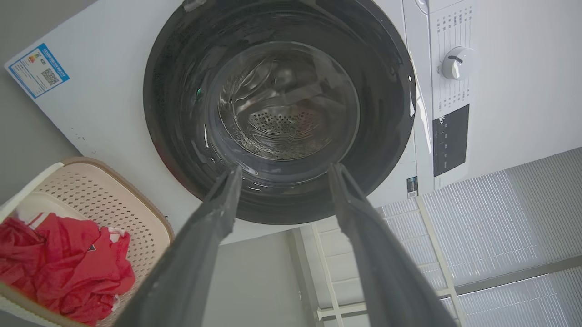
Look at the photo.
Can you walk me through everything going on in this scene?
A gripper with two dark fingers is pointed at the round, dark-rimmed front of a white washing machine, which has a dial and a dark panel on one side. A beige laundry basket with red clothing sits near one corner, and a pale rack and a ribbed, light-colored surface are on the opposite side.
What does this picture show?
It shows a robot gripper in front of a white front-loading washing machine, with a basket of red laundry nearby.
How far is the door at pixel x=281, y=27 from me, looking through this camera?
I'd say 356 millimetres.
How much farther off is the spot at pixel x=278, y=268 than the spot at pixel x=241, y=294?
The gap is 475 millimetres.
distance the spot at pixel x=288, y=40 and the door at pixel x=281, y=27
Looks like 25 millimetres.
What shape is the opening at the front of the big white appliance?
Round, like a circle
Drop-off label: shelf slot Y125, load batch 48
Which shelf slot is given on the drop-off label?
The label gives shelf slot Y125.
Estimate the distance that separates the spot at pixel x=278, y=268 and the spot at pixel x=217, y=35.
It's about 1418 millimetres.
